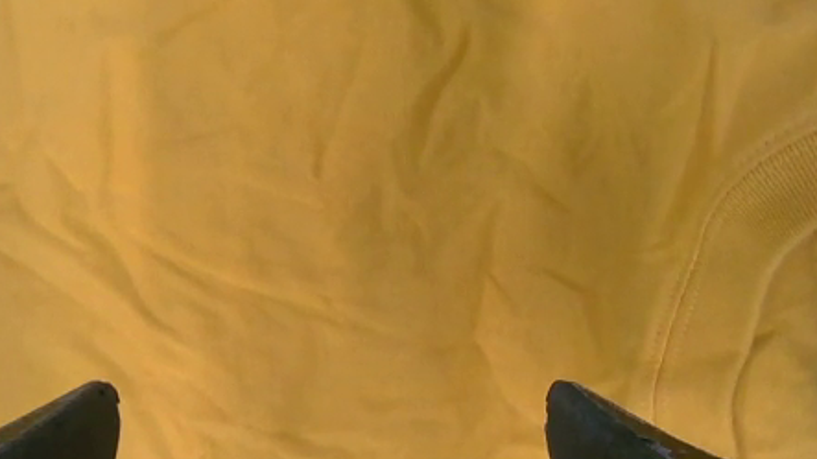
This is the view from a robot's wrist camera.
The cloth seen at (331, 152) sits ten centimetres from the gripper's fingertips.
